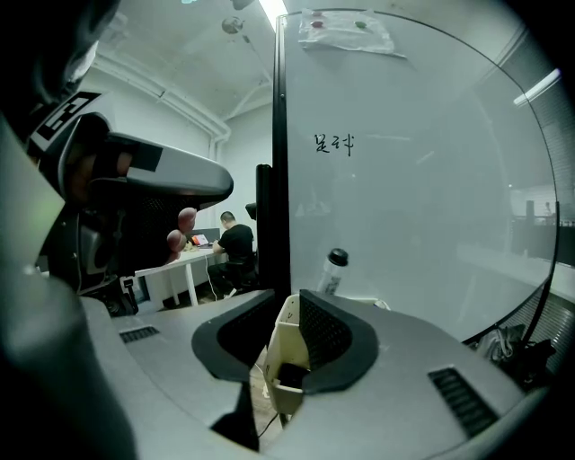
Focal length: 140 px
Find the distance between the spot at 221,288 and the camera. 1.568 meters.
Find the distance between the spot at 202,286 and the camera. 1.957 meters.
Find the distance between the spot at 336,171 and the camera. 0.145 meters.
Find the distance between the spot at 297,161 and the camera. 0.154 meters.
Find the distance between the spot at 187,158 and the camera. 0.075 meters.
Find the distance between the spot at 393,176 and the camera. 0.130 meters.
